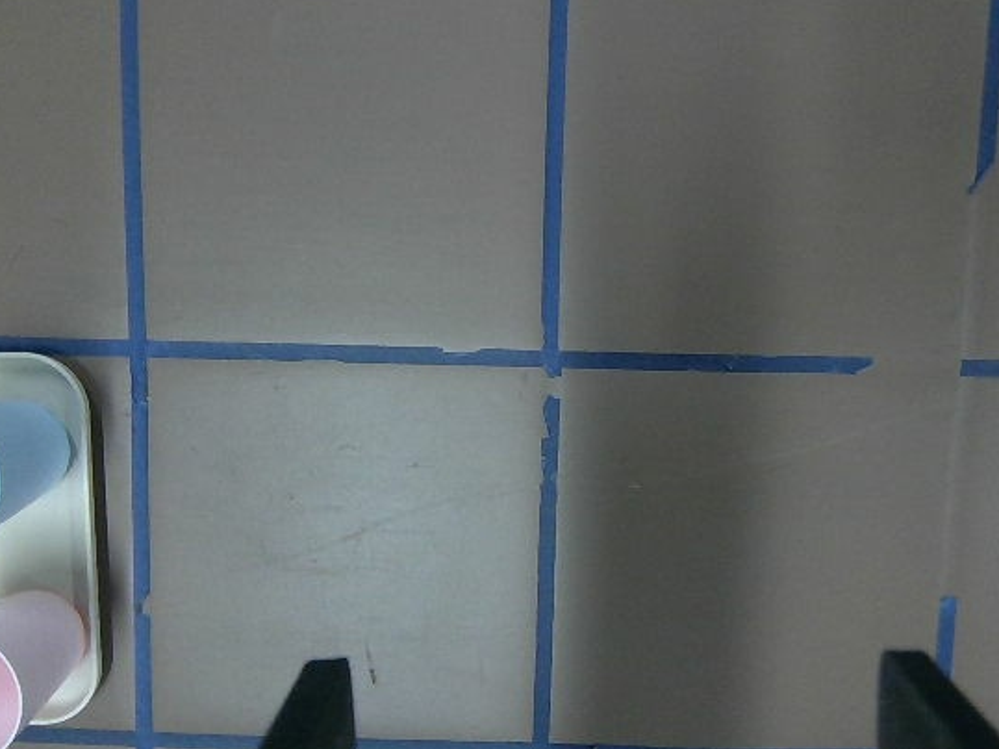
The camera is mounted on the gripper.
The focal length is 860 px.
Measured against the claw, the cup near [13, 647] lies left.
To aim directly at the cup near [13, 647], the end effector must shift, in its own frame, down.
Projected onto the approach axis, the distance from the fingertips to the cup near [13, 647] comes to 264 millimetres.
